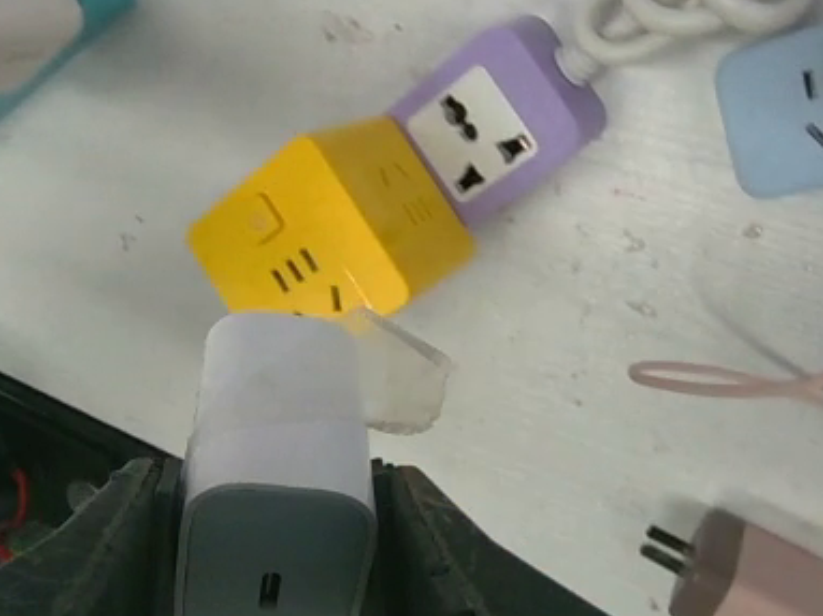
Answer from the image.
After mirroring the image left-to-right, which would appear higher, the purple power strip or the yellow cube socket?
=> the purple power strip
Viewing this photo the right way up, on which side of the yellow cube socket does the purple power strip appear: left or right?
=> right
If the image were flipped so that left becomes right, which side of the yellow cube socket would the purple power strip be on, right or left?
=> left
